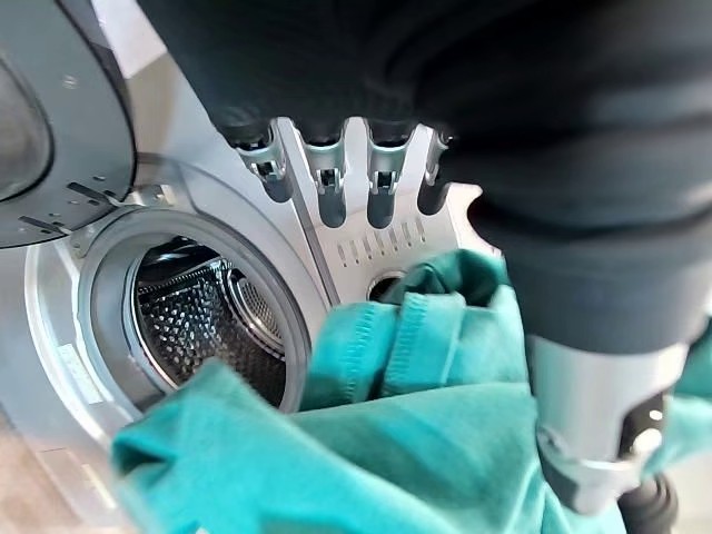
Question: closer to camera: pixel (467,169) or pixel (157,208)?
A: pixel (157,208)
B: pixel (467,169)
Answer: B

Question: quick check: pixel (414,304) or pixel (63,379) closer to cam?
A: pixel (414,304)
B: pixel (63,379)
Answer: A

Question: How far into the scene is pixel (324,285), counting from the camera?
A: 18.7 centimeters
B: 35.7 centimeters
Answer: B

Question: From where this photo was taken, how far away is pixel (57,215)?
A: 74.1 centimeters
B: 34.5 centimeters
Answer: B

